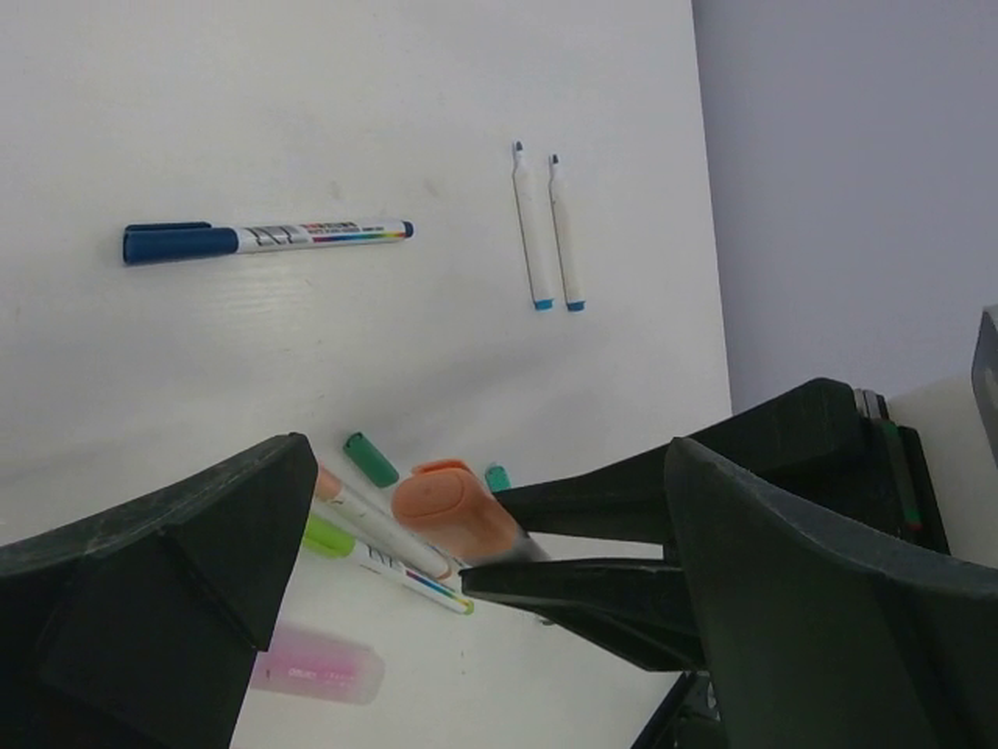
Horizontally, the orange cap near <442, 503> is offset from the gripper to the left.
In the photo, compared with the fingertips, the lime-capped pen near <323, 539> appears lower.
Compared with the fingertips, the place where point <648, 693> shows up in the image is lower.
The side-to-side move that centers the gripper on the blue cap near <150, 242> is 4.9 in to the left.
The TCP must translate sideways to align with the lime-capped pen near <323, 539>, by 3.1 in to the left.
